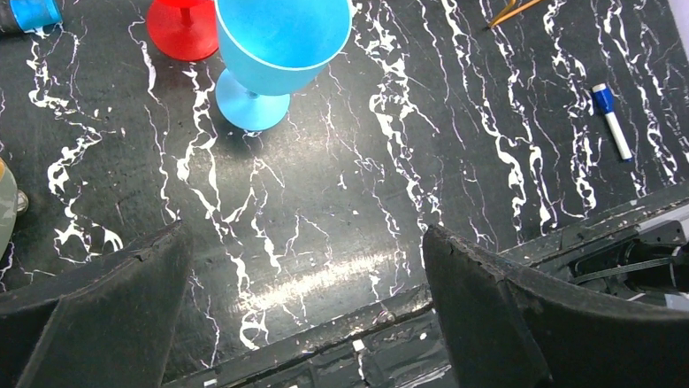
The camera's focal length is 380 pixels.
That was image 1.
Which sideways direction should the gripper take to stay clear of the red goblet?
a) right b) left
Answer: a
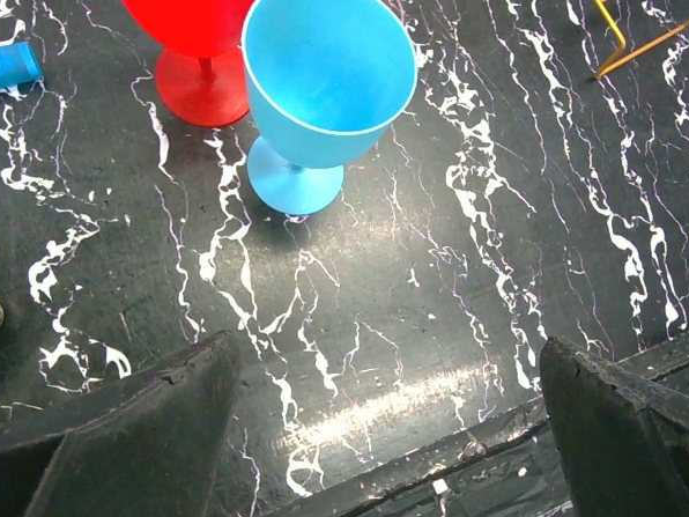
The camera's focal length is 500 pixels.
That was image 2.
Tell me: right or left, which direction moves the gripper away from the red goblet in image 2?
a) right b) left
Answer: a
